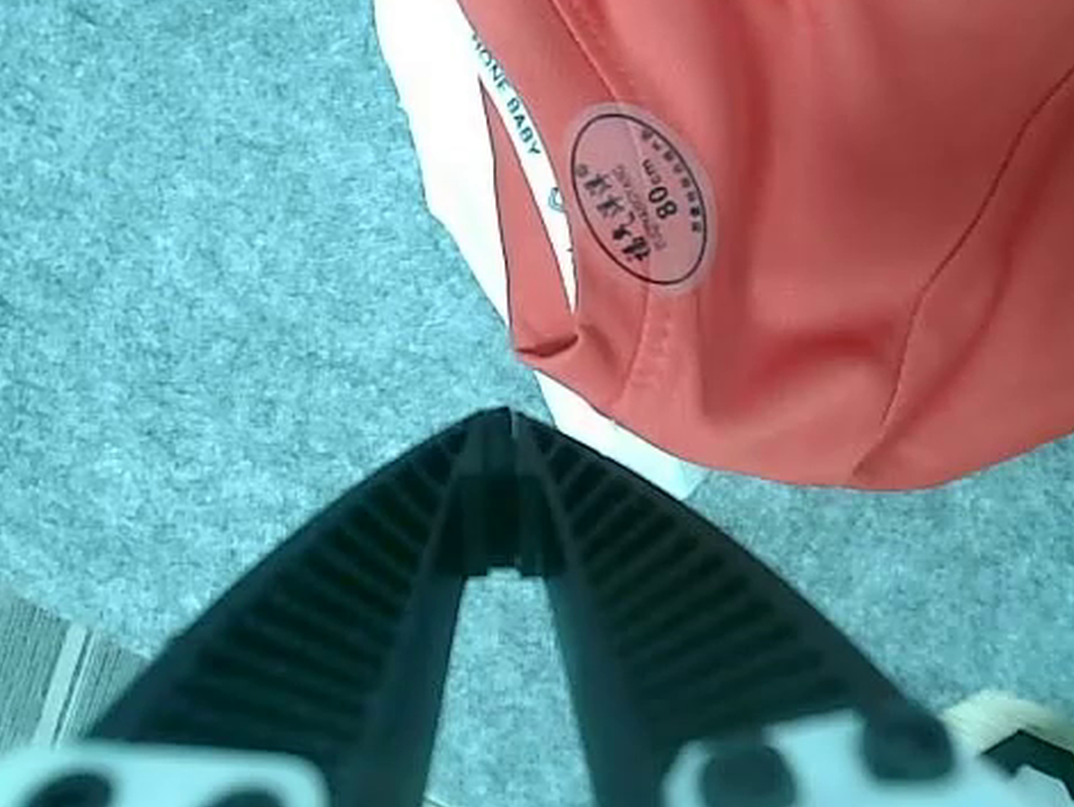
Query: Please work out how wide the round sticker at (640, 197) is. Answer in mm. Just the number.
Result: 22
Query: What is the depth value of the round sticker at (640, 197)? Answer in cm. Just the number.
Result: 18.7
